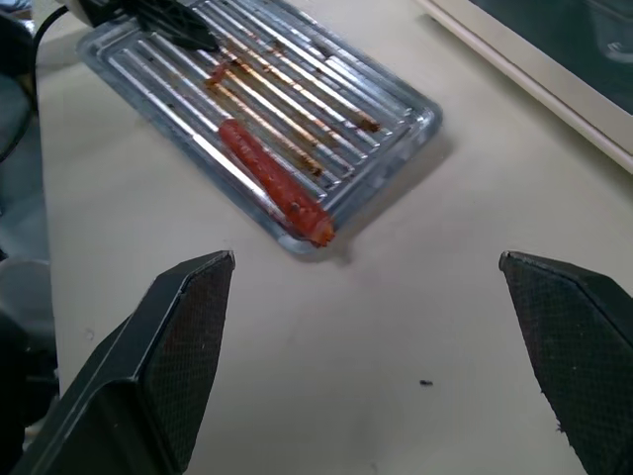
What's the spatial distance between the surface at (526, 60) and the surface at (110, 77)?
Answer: 30.7 cm
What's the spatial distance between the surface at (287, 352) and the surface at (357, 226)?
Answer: 8.8 cm
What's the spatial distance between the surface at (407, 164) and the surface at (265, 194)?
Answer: 9.7 cm
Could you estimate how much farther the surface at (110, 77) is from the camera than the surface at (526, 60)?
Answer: 7.6 cm
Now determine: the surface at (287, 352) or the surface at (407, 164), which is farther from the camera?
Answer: The surface at (407, 164)
